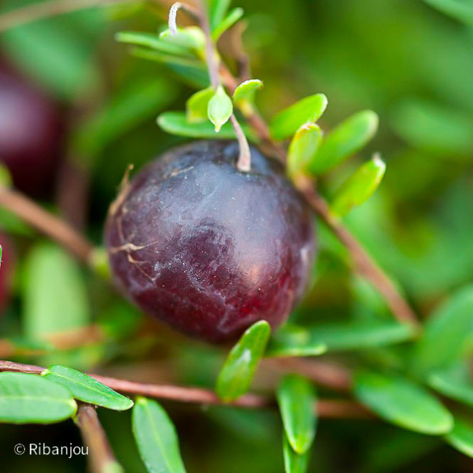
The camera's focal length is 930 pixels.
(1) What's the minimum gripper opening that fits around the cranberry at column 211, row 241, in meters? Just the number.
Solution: 0.015
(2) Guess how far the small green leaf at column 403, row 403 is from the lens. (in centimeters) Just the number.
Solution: 7.9
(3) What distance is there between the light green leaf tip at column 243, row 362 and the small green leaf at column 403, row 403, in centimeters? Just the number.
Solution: 1.6
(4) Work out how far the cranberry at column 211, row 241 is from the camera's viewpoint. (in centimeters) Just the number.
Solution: 6.7
